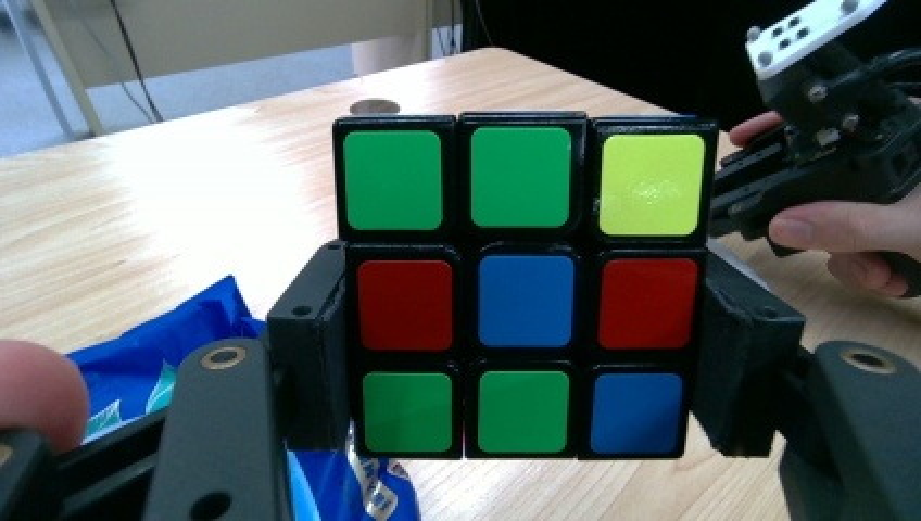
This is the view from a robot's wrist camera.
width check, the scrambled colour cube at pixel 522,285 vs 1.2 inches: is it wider yes
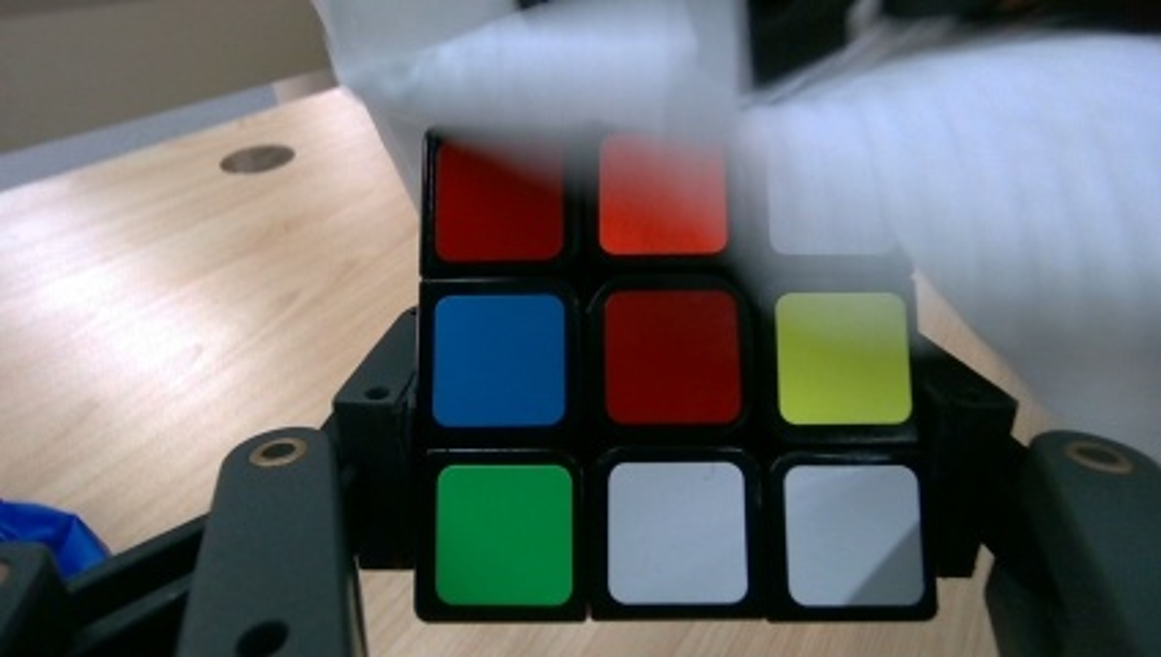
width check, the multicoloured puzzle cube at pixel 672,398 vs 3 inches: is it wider no
